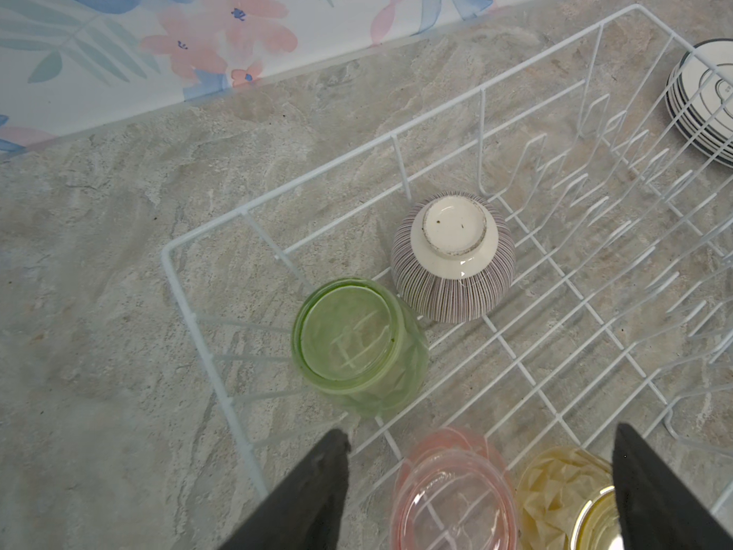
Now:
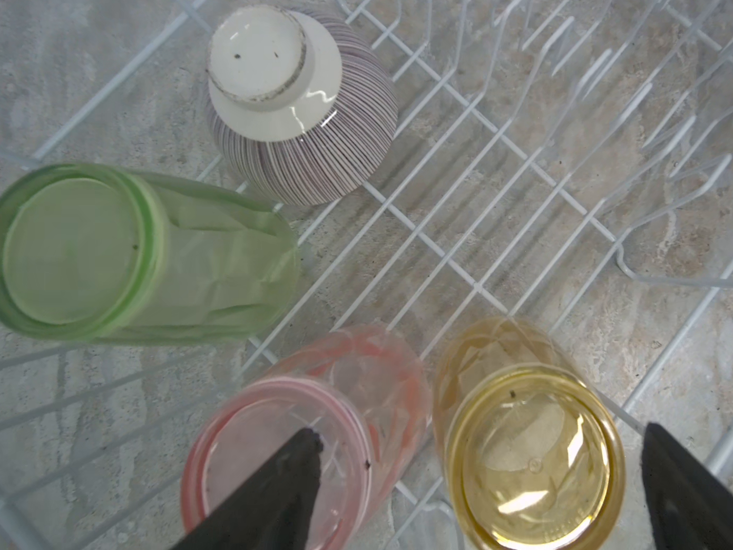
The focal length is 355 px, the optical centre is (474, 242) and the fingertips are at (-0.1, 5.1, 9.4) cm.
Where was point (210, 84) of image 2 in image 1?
[412, 232]
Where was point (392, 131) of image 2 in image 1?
[510, 283]
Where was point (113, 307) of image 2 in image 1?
[365, 376]
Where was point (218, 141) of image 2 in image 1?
[394, 264]
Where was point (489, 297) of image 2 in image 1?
[567, 429]
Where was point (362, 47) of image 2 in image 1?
[506, 227]
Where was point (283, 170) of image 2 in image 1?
[443, 297]
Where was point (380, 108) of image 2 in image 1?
[512, 269]
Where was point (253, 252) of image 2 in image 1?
[420, 354]
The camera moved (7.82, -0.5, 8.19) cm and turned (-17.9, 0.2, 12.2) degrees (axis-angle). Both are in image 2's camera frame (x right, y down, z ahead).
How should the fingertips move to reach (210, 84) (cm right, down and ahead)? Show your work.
Match in image 1: (412, 232)
Lens distortion: small
Corrected for the turn = (412, 232) rotated by (17.9, -0.2, -12.2) degrees = (394, 132)
Parallax in x = 394 − 210 = 184 px
Pixels from centre = 394 − 474 = -80 px
Depth = (focal length × move right − pixels from centre × move ahead) ÷ parallax = (355 × 7.82 − (-80) × 8.19) ÷ 184 = (2776.1 − (-655.2)) ÷ 184 = 3431.3 ÷ 184 = 18.6 cm
Right of the camera ≈ -13.8 cm
Down from the camera ≈ -7.8 cm
From the fingertips = (right, down, depth) − fingertips = (-13.8, -7.8, 18.6) − (-0.1, 5.1, 9.4) = (-13.7, -12.9, 9.2) cm
Between the fingers? no
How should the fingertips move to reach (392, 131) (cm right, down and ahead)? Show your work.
Match in image 1: (510, 283)
Lens distortion: small
Corrected for the turn = (510, 283) rotated by (17.9, -0.2, -12.2) degrees = (505, 163)
Parallax in x = 505 − 392 = 113 px
Pixels from centre = 505 − 474 = 31 px
Depth = (focal length × move right − pixels from centre × move ahead) ÷ parallax = (355 × 7.82 − 31 × 8.19) ÷ 113 = (2776.1 − 253.89) ÷ 113 = 2522.21 ÷ 113 = 22.3 cm
Right of the camera ≈ -5.2 cm
Down from the camera ≈ -6.6 cm
From the fingertips = (right, down, depth) − fingertips = (-5.2, -6.6, 22.3) − (-0.1, 5.1, 9.4) = (-5.1, -11.7, 12.9) cm
Between the fingers? no
